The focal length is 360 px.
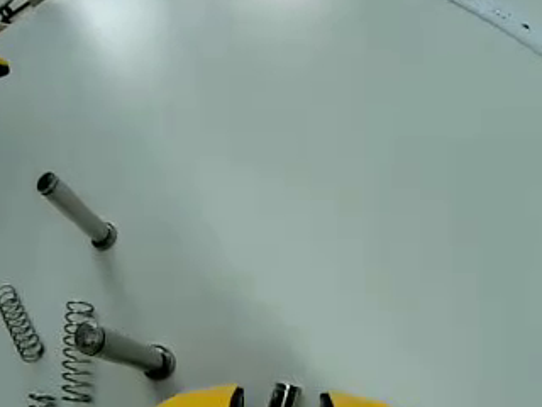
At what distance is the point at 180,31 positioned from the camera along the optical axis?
30.5 cm

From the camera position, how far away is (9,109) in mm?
301

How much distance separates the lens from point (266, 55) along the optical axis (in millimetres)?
261

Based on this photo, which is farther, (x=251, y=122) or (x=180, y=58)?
(x=180, y=58)

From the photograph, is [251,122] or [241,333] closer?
[241,333]

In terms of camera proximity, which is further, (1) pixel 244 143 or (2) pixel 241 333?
(1) pixel 244 143

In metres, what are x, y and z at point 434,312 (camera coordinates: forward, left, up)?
(0.145, -0.074, -0.049)

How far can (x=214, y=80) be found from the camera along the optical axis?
25.3cm

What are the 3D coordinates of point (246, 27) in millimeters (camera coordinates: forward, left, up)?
(289, 22, 154)

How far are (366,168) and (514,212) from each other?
8.8cm

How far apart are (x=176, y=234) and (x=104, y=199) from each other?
0.202 ft

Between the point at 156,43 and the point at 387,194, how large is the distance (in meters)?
0.25

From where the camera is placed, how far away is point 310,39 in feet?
0.87

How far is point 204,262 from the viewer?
0.18 meters

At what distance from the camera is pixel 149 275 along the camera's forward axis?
0.576 feet

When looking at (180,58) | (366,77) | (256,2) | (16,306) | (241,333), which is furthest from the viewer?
(256,2)

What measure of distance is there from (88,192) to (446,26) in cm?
31.4

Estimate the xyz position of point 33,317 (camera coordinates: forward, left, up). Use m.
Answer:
(0.170, 0.140, -0.066)

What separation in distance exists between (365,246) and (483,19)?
0.27m

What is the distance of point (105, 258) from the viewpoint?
18.5 centimetres

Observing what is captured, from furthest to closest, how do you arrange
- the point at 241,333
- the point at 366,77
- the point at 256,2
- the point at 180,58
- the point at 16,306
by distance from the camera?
the point at 256,2 → the point at 180,58 → the point at 366,77 → the point at 16,306 → the point at 241,333

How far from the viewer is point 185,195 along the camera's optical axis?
19.9 centimetres

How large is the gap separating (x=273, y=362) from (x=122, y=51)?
306 millimetres
